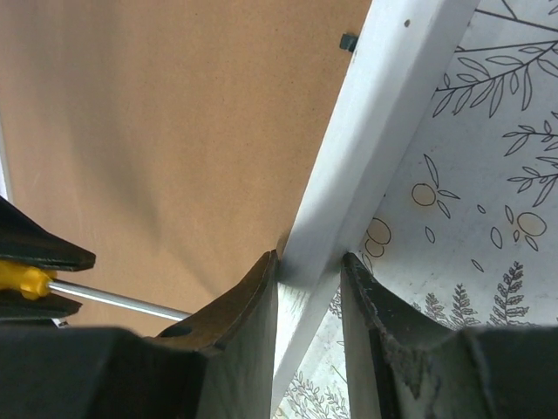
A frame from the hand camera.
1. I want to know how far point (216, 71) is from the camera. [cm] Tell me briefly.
Relative to the camera, point (216, 71) sits at a depth of 14.7 centimetres.
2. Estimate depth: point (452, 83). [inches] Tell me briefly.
The distance from the camera to point (452, 83) is 4.3 inches.
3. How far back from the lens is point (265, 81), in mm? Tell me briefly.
Relative to the camera, point (265, 81) sits at a depth of 133 millimetres.
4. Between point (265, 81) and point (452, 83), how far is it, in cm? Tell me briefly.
Between point (452, 83) and point (265, 81), the distance is 6.2 centimetres.
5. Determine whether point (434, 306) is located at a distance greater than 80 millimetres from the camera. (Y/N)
Y.
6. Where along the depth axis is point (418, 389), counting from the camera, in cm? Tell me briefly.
The distance from the camera to point (418, 389) is 4.3 centimetres.
